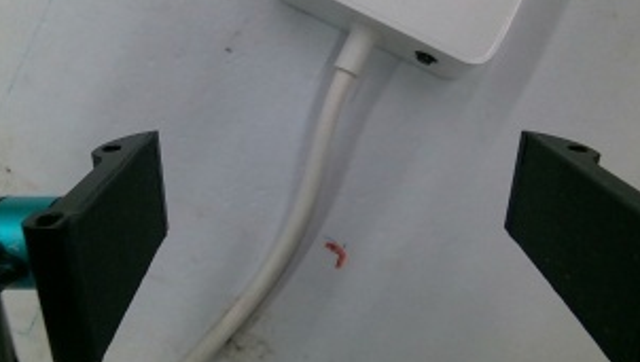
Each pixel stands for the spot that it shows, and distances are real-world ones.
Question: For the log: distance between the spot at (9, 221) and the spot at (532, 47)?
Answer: About 186 millimetres.

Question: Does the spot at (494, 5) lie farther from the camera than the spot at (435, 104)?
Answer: No.

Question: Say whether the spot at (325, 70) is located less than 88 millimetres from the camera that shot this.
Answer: No.

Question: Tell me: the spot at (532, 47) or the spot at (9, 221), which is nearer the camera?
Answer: The spot at (9, 221).

